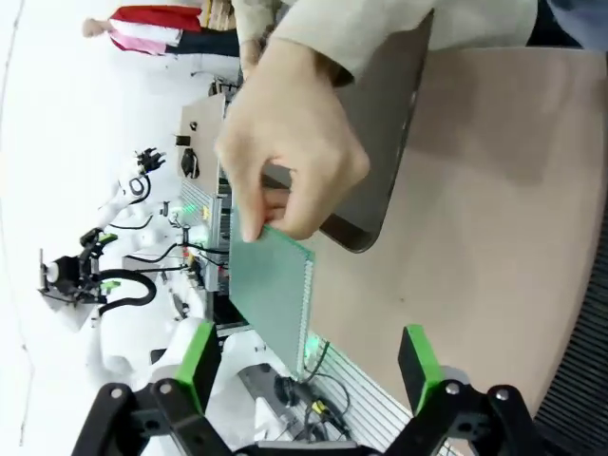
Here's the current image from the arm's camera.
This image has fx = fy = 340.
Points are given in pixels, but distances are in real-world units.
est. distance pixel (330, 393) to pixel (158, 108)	2.84 metres
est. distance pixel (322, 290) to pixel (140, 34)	2.43 metres
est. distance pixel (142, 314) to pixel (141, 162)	1.92 metres
